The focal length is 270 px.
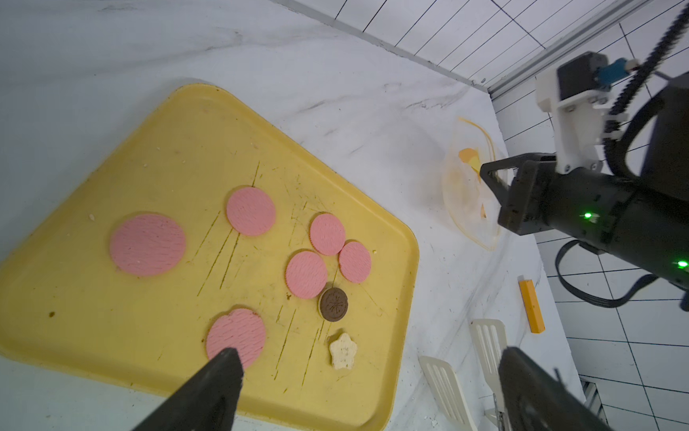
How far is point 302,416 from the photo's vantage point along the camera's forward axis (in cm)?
23.8

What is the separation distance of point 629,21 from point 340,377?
811 mm

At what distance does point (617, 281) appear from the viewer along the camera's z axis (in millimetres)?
536

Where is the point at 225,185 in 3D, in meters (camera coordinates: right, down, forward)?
(-0.106, -0.026, 0.244)

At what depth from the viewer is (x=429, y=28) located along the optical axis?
1.532 feet

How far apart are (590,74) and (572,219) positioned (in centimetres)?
11.0

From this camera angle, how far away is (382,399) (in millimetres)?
286

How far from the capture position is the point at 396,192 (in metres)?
0.383

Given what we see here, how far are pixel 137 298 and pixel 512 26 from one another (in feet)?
2.280

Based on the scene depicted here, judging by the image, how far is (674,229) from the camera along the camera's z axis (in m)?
0.162

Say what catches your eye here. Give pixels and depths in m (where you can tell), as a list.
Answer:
- resealable bag [465, 191]
- orange stick [530, 307]: 0.512 m

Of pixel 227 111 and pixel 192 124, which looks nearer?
pixel 192 124

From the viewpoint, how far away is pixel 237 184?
25.0 cm

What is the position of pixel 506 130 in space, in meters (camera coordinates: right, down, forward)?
(0.444, -0.218, 0.698)

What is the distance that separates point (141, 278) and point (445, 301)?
0.357 m

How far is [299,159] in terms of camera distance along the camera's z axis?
0.970 ft

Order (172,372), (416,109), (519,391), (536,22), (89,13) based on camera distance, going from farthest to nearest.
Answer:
(536,22) → (416,109) → (89,13) → (172,372) → (519,391)

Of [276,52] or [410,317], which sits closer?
[276,52]
